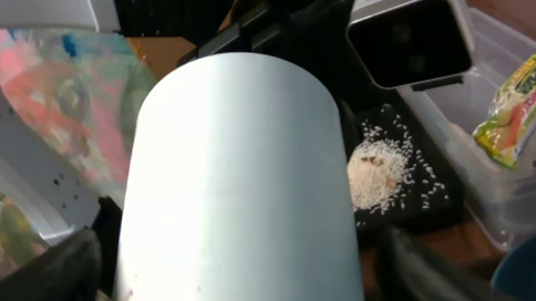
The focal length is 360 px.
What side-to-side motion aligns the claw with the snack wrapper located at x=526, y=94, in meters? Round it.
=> 0.30 meters right
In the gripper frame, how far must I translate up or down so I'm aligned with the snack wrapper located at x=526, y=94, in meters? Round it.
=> 0.05 meters down
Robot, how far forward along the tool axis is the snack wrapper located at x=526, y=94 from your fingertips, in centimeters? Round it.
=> 28 centimeters
